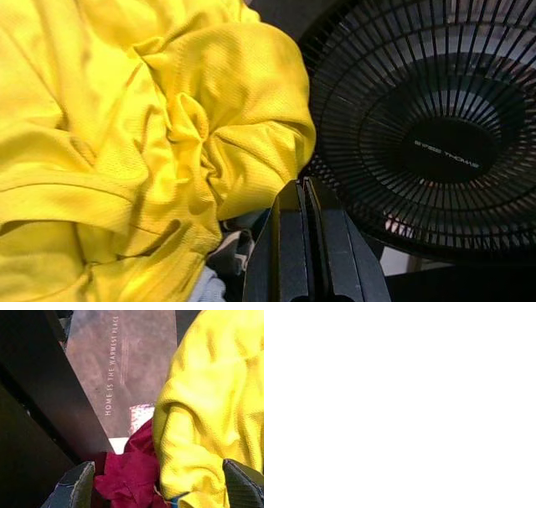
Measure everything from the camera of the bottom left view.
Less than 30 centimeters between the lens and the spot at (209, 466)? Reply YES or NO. YES.
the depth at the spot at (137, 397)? Approx. 82 centimeters.
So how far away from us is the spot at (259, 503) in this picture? Approx. 8 centimeters.
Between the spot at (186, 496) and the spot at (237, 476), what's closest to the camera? The spot at (237, 476).
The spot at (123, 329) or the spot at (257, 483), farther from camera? The spot at (123, 329).
